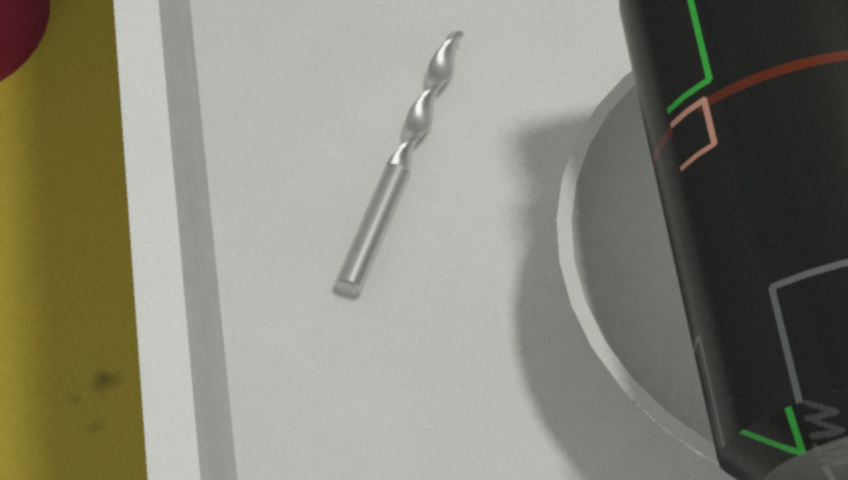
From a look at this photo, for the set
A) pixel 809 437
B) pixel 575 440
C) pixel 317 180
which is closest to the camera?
pixel 809 437

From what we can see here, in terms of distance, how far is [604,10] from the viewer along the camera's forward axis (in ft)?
1.41

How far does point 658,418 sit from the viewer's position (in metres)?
0.34

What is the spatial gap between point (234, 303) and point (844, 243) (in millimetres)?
148

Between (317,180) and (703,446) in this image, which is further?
(317,180)

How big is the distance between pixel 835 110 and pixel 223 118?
163mm

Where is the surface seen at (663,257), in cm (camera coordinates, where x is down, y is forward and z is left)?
(0.4, 38.7, -5.2)

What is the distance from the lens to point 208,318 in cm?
32.2

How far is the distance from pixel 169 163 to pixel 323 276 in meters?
0.13

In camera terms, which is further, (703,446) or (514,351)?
(514,351)

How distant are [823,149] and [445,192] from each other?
4.86 inches

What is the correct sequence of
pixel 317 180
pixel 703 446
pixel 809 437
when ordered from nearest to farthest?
pixel 809 437, pixel 703 446, pixel 317 180

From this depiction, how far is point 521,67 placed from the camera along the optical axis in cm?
42.0

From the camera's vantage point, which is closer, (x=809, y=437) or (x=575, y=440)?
(x=809, y=437)

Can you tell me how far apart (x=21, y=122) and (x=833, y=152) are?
202 mm

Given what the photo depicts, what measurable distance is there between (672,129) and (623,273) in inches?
2.59

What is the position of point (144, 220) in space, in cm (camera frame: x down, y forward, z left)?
(-0.3, 26.0, 4.1)

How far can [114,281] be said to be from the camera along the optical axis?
15.46 inches

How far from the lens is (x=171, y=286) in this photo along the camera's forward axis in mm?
255

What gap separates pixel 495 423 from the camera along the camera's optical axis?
0.37 metres

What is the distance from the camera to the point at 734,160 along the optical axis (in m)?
0.30

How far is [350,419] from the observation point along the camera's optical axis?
14.67 inches

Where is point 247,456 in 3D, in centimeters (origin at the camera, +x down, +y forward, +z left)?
(4.5, 36.8, 3.7)
